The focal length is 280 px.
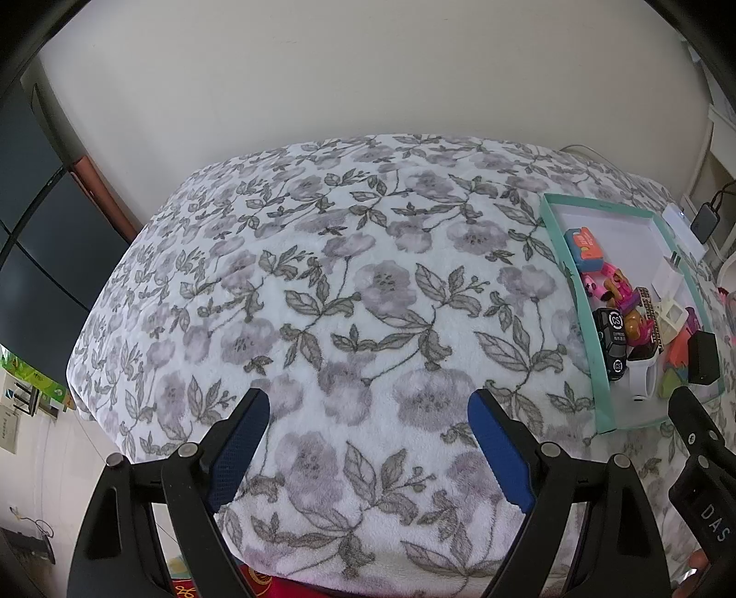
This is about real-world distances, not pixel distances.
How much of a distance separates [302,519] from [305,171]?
53.7 cm

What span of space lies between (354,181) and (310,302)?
9.39 inches

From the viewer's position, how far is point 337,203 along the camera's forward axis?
0.401 meters

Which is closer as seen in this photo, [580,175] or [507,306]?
[507,306]

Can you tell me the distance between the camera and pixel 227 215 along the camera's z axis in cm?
46.3

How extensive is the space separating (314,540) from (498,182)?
1.633 feet

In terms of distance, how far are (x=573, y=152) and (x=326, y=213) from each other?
1.747ft

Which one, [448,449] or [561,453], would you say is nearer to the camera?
[561,453]

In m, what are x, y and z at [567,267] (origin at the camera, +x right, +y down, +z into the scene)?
(0.221, -0.054, 0.250)

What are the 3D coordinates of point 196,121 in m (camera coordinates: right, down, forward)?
(-0.491, -0.563, 0.559)

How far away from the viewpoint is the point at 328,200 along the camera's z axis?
0.409m

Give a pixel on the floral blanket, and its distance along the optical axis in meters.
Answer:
(322, 276), 0.330 meters

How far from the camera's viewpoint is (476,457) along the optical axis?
0.199 metres

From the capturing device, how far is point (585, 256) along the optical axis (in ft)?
0.746

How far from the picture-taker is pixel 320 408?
0.248 meters

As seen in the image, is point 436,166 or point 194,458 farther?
point 436,166

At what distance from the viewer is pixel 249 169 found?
554 mm

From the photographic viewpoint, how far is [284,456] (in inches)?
9.01
